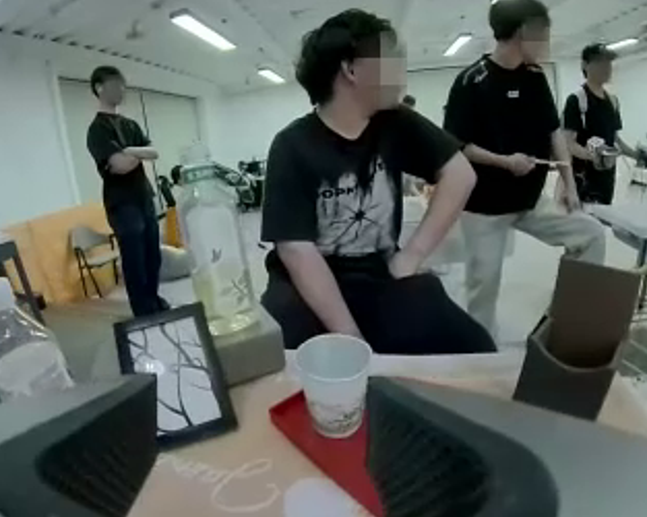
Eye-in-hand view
- What's the spatial distance between the cup seen at x=335, y=387 and pixel x=356, y=133?
Options: 2.8 feet | 2.0 feet
- 2.0 feet
- What's the spatial distance between pixel x=470, y=282 and pixel x=118, y=123?
Options: 1.5 feet | 6.3 feet | 0.7 feet | 3.0 feet
- 6.3 feet
- What's the spatial distance between pixel x=58, y=323 and pixel x=118, y=327?
Options: 8.3 feet | 15.5 feet
- 8.3 feet
- What's the spatial distance between pixel x=166, y=81 and pixel x=89, y=218?
Options: 12.2 feet | 7.4 feet
- 7.4 feet
- Which is closer to the camera if you compare pixel x=118, y=327 and pixel x=118, y=123?
Options: pixel x=118, y=327 | pixel x=118, y=123
- pixel x=118, y=327
